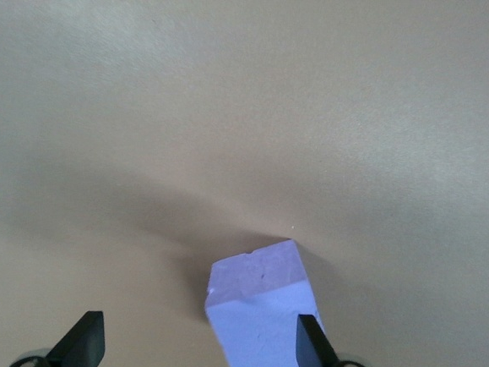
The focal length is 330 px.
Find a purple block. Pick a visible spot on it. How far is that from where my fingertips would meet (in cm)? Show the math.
Where the fingertips would meet: at (200, 330), depth: about 16.4 cm
Purple block: at (258, 289), depth: about 18.2 cm
Ahead = object depth - fingertip depth = 18.2 - 16.4 = 1.8 cm
Right of the fingertips: about 3.1 cm
Down from the fingertips: about -1.6 cm
Straight-line distance = sqrt(ahead^2 + right^2 + down^2) = sqrt(1.8^2 + 3.1^2 + (-1.6)^2) = 3.9 cm
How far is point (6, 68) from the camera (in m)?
0.21
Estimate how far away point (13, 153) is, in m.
0.22
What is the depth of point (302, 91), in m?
0.20
